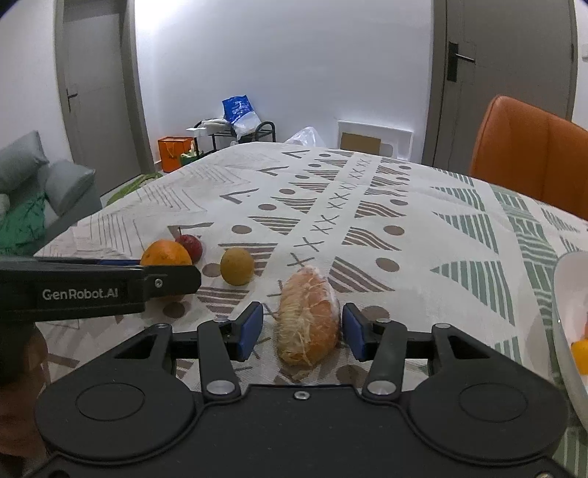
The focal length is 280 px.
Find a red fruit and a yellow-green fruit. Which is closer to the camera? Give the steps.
Red fruit: at (197, 253), depth ~ 20.8 cm
Yellow-green fruit: at (237, 266), depth ~ 18.6 cm
Compare the depths: 18.6 < 20.8
Closer: yellow-green fruit
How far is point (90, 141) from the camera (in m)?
1.815
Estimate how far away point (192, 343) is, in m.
0.084
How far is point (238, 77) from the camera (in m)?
1.688
